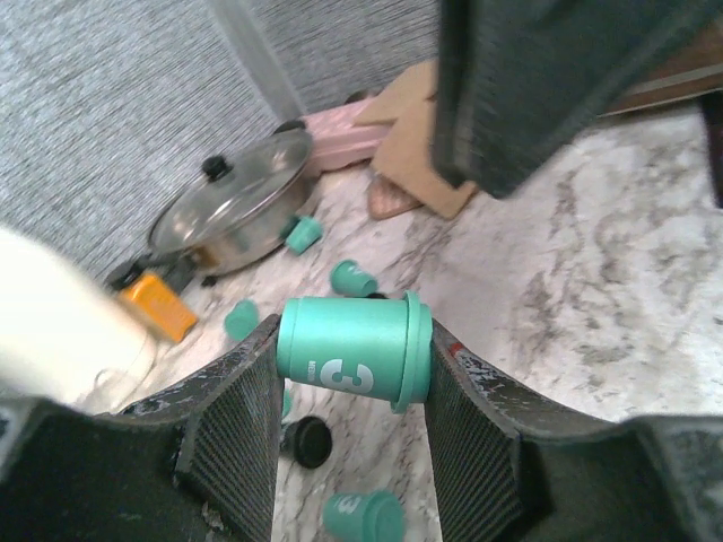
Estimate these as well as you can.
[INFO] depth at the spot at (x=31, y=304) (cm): 42
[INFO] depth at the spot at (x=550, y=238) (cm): 39
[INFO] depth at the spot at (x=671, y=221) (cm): 34
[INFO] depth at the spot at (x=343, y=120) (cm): 67
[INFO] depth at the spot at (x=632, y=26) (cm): 9
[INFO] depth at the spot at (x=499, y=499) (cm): 6
